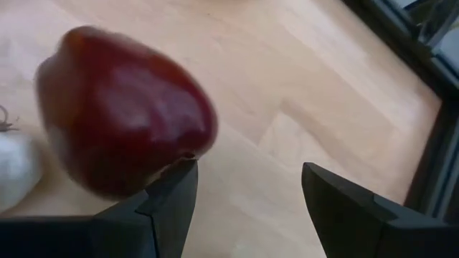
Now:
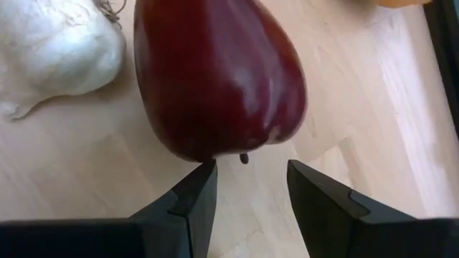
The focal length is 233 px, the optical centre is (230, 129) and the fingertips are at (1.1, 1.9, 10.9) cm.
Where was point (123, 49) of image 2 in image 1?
[32, 144]
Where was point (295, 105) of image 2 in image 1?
[200, 120]
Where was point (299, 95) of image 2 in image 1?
[201, 108]
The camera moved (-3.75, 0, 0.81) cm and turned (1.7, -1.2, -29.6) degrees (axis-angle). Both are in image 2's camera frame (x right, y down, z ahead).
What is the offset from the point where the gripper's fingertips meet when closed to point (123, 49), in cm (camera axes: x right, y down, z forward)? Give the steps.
Same point in image 1: (32, 144)
Lens distortion: small
Corrected for the turn = (32, 144) rotated by (-1.7, 1.2, 29.6) degrees = (57, 54)
Disparity in x = 57 - 123 = -66 px
Pixels from centre = 57 - 230 = -173 px
Depth = (focal length * move right - pixels from centre * move ahead) / disparity = (233 * (-3.75) - (-173) * 0.81) / (-66) = (-873.75 - (-140.13)) / (-66) = -733.62 / (-66) = 11.1 cm
Right of the camera = (x - centre x) * depth / focal length = (123 - 230) * 11.1 / 233 = -5.1 cm
Down from the camera = (y - centre y) * depth / focal length = (49 - 129) * 11.1 / 233 = -3.8 cm
Offset = (right, down, depth) - fingertips = (-5.1, -3.8, 11.1) - (1.1, 1.9, 10.9) = (-6.2, -5.7, 0.2) cm
Is that point where the fingertips would close? no
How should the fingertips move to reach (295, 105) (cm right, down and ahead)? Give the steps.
Same point in image 1: (200, 120)
Lens distortion: small
Corrected for the turn = (200, 120) rotated by (-1.7, 1.2, 29.6) degrees = (211, 114)
Disparity in x = 211 - 295 = -84 px
Pixels from centre = 211 - 230 = -19 px
Depth = (focal length * move right - pixels from centre * move ahead) / disparity = (233 * (-3.75) - (-19) * 0.81) / (-84) = (-873.75 - (-15.39)) / (-84) = -858.36 / (-84) = 10.2 cm
Right of the camera = (x - centre x) * depth / focal length = (295 - 230) * 10.2 / 233 = 2.8 cm
Down from the camera = (y - centre y) * depth / focal length = (105 - 129) * 10.2 / 233 = -1.1 cm
Offset = (right, down, depth) - fingertips = (2.8, -1.1, 10.2) - (1.1, 1.9, 10.9) = (1.7, -3.0, -0.7) cm
Is that point where the fingertips would close? no
